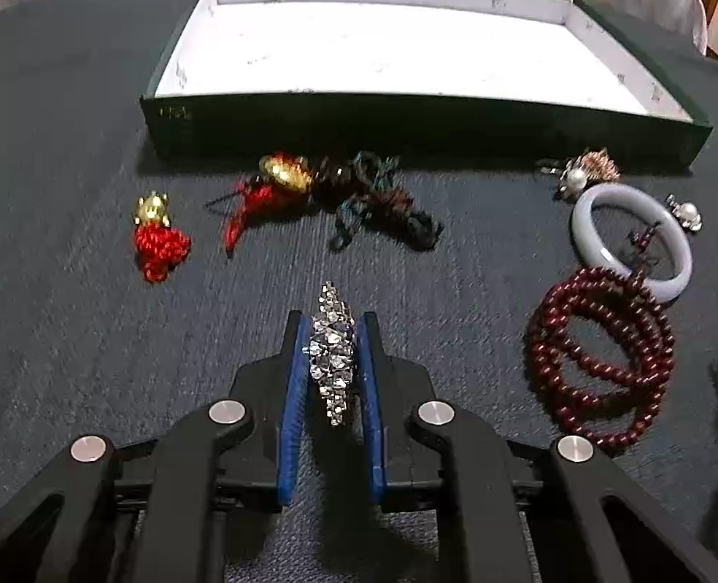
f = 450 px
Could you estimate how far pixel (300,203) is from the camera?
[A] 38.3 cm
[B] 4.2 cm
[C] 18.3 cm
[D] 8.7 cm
[C] 18.3 cm
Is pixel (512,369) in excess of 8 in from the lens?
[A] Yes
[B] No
[B] No
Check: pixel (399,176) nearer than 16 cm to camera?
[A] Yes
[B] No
[B] No
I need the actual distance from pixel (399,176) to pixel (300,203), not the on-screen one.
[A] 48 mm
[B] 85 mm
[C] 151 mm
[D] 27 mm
[A] 48 mm
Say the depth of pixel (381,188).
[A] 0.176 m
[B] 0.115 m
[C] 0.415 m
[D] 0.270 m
[A] 0.176 m
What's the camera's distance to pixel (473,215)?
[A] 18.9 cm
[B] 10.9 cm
[A] 18.9 cm
